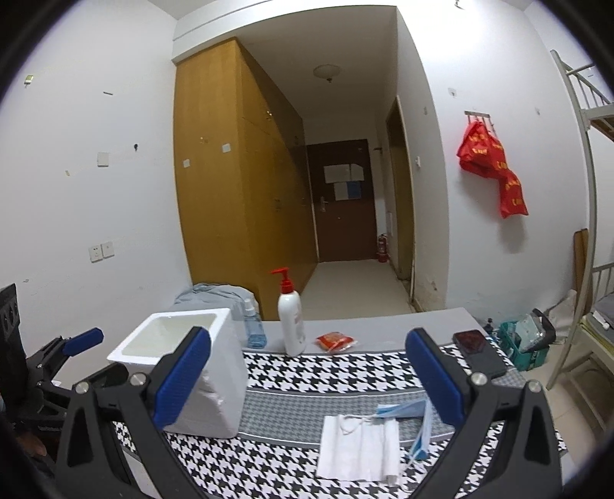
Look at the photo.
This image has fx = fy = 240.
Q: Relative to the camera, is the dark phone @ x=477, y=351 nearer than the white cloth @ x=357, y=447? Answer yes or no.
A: No.
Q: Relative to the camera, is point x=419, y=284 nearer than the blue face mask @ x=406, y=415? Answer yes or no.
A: No.
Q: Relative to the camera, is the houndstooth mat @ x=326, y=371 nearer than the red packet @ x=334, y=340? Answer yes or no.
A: Yes.
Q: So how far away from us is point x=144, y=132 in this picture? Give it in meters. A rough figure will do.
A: 1.15 m.
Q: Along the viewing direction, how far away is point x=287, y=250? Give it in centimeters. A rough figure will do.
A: 240 cm.
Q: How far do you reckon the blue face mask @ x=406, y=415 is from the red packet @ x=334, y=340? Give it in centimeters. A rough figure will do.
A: 25 cm.
